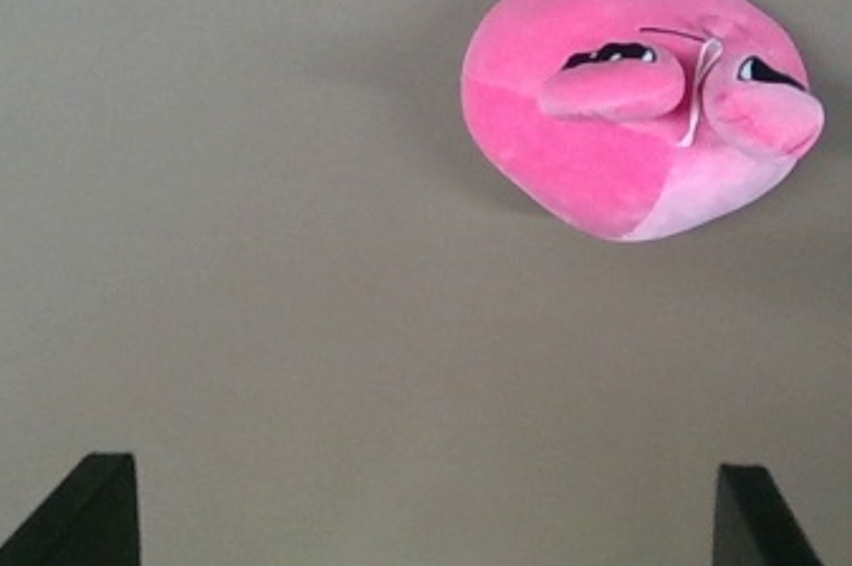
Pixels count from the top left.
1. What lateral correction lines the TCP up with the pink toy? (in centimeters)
Right 7.1 cm.
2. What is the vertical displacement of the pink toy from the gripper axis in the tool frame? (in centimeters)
Up 6.6 cm.
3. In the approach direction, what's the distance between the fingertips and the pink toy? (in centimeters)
24.9 cm.
